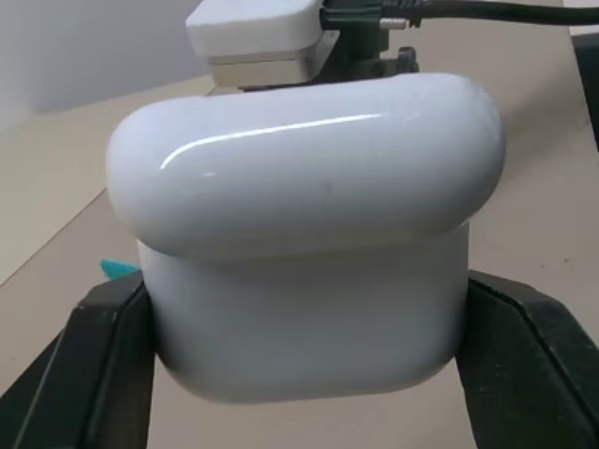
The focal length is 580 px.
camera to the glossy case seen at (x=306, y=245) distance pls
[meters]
Estimated at 0.072 meters.
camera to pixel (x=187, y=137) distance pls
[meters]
Estimated at 0.069 meters.
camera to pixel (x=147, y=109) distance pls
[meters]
Estimated at 0.073 meters.
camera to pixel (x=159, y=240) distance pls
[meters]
Estimated at 0.070 meters.
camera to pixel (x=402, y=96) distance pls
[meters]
Estimated at 0.072 meters.
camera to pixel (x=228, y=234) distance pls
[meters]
Estimated at 0.070 meters.
